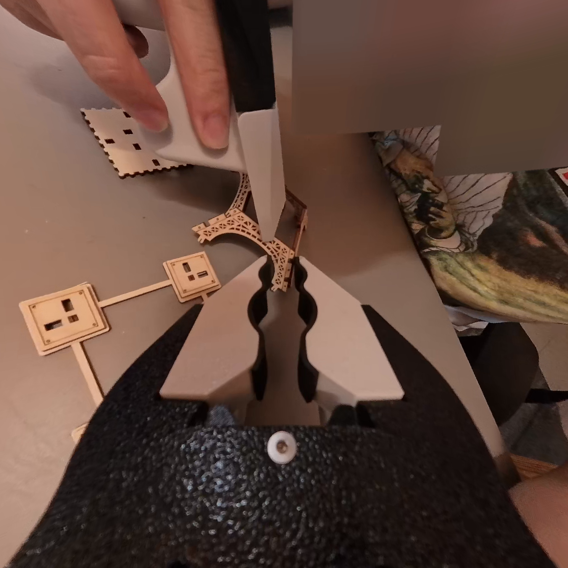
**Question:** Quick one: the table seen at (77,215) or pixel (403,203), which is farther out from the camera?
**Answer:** Pixel (403,203).

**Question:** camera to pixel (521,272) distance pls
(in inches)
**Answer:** 7.9 inches.

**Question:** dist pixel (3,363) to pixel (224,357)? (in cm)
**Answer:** 9.7 centimeters.

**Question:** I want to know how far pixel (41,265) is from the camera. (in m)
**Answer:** 0.111 meters.

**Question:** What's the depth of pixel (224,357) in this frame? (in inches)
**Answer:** 2.9 inches.

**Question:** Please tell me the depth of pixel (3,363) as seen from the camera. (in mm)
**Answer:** 96 millimeters.

